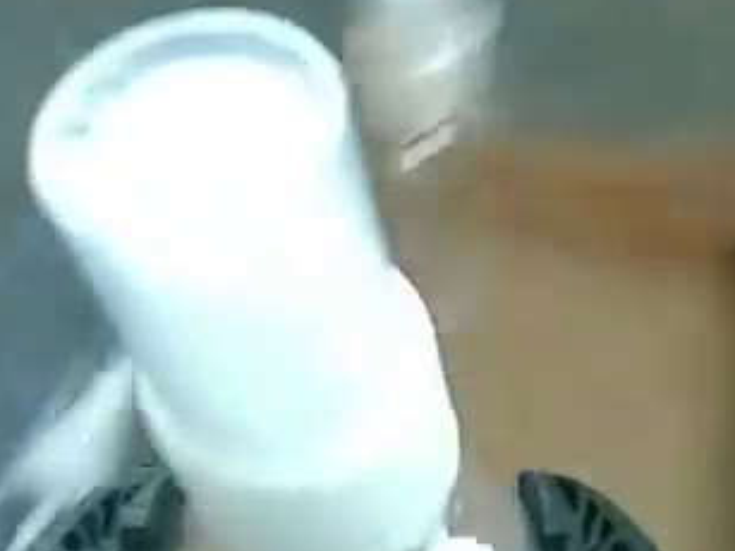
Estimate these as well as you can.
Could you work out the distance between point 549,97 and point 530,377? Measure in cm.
approx 9.6 centimeters

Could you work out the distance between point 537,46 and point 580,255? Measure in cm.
approx 7.8 centimeters

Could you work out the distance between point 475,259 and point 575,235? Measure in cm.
approx 3.1 centimeters

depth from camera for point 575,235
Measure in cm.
32.0 centimeters or so.

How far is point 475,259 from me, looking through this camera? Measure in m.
Somewhere near 0.318 meters.

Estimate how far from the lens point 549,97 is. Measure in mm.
I'd say 344 millimeters.

